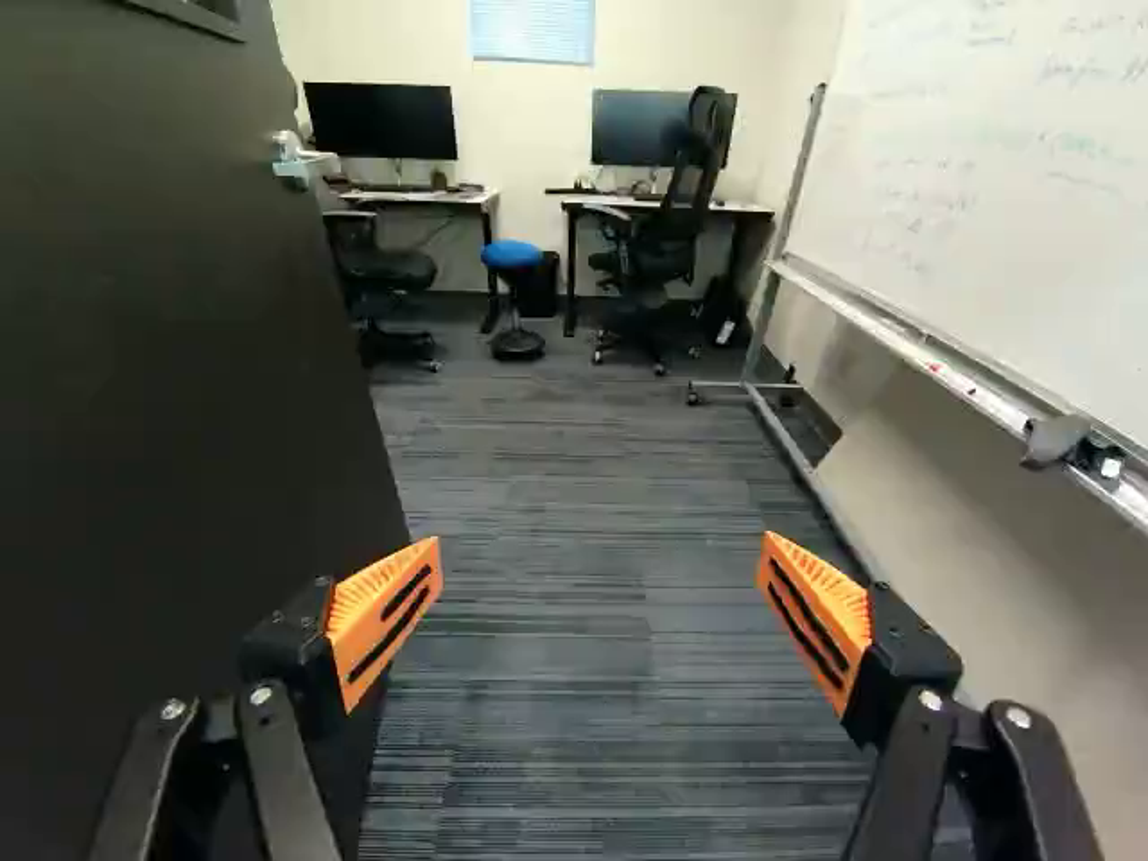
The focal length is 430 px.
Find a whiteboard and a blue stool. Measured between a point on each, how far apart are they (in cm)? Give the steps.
Whiteboard: pixel (974, 198), depth ≈ 85.9 cm
Blue stool: pixel (512, 259), depth ≈ 209.2 cm
Offset in the image plane ≈ 124.2 cm
Depth offset = 209.2 − 85.9 = 123.3 cm
Straight-line distance = √(offset in the image plane² + depth offset²) = √(124.2² + 123.3²) = 175.0 cm
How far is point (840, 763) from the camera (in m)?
0.874
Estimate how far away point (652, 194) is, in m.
2.701
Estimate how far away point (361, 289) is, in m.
1.965
